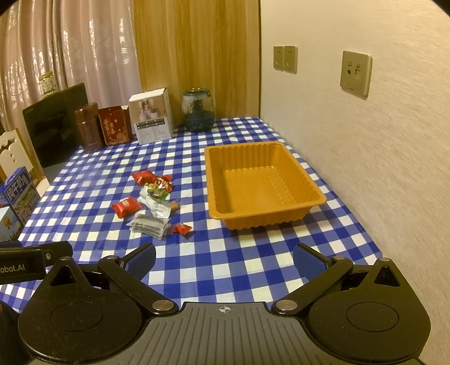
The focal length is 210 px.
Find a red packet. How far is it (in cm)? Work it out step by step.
Position in the image: (126, 206)
Opposite edges: (123, 199), (130, 215)
Size in pixels = √((130 − 123)² + (215 − 199)²) = 17 px
True size ≈ 3.9 cm
Depth = focal length × true size / size in pixels = 210 × 3.9 / 17 = 48.2 cm
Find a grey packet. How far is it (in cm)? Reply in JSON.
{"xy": [148, 225], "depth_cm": 38.9}
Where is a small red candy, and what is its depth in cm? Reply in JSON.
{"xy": [182, 229], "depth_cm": 38.4}
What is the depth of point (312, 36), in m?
0.397
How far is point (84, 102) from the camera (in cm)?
93.0
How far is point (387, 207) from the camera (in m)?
0.303
